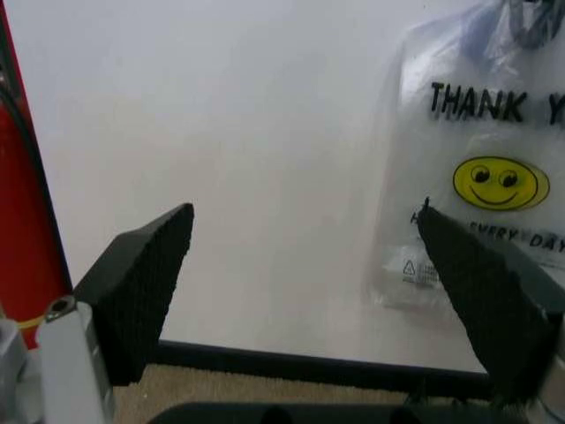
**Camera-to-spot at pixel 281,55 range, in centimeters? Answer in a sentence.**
In camera coordinates, the spot at pixel 281,55 has a depth of 44 centimetres.

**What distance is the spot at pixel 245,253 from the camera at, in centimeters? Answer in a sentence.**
The spot at pixel 245,253 has a depth from the camera of 55 centimetres.

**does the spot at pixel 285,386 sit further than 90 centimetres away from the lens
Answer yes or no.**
No

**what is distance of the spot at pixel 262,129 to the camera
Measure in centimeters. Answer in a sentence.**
The spot at pixel 262,129 is at a depth of 48 centimetres.

